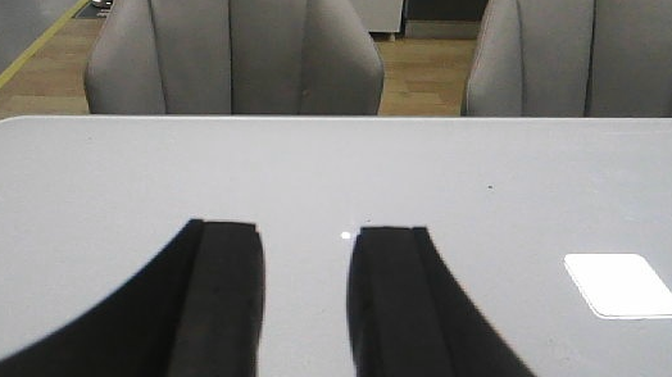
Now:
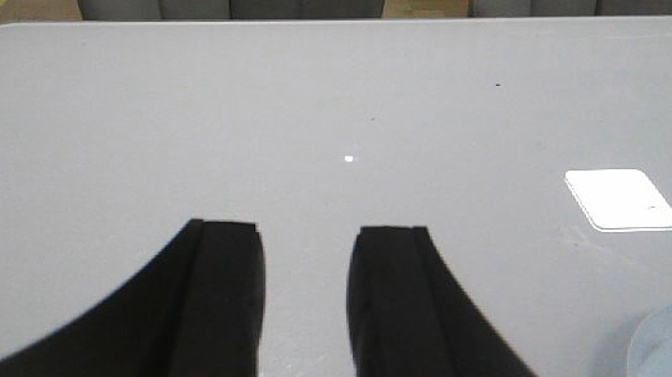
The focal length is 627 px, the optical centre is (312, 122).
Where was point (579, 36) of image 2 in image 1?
[567, 139]
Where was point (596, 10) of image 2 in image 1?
[585, 111]
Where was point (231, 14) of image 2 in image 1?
[233, 105]
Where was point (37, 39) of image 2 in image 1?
[46, 132]
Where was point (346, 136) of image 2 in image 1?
[342, 238]
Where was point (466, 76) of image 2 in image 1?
[459, 177]
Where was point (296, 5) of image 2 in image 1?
[296, 97]
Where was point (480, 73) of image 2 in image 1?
[472, 175]
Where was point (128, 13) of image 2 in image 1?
[134, 103]
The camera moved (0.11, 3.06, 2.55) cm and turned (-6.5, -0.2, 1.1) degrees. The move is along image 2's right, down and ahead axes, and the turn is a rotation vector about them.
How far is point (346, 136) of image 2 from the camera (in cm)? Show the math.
Same point in image 1: (342, 238)
Lens distortion: small
Corrected for the turn = (342, 238) rotated by (6.5, 0.2, -1.1) degrees = (345, 165)
Shift in y = 165 − 136 = 29 px
Pixels from centre = 165 − 122 = 43 px
Depth = (focal length × move down − pixels from centre × move ahead) ÷ shift = (627 × 3.06 − 43 × 2.55) ÷ 29 = (1918.62 − 109.65) ÷ 29 = 1808.97 ÷ 29 = 62.4 cm
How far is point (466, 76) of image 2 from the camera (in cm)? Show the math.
Same point in image 1: (459, 177)
Lens distortion: small
Corrected for the turn = (459, 177) rotated by (6.5, 0.2, -1.1) degrees = (461, 103)
Shift in y = 103 − 76 = 27 px
Pixels from centre = 103 − 122 = -19 px
Depth = (focal length × move down − pixels from centre × move ahead) ÷ shift = (627 × 3.06 − (-19) × 2.55) ÷ 27 = (1918.62 − (-48.45)) ÷ 27 = 1967.07 ÷ 27 = 72.9 cm
